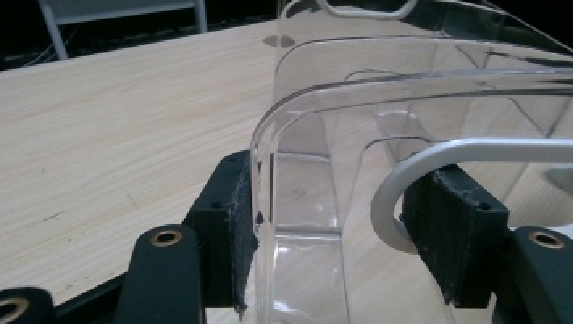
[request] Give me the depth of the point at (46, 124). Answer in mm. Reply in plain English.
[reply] The estimated depth of the point at (46, 124) from the camera is 313mm.
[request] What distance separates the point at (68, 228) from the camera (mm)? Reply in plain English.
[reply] The camera sees the point at (68, 228) at a depth of 225mm.
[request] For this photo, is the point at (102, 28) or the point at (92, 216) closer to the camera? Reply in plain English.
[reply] Looking at the point at (102, 28) and the point at (92, 216), the camera sits closer to the point at (92, 216).
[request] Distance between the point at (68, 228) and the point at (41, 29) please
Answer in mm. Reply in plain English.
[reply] The distance from the point at (68, 228) to the point at (41, 29) is 2068mm.
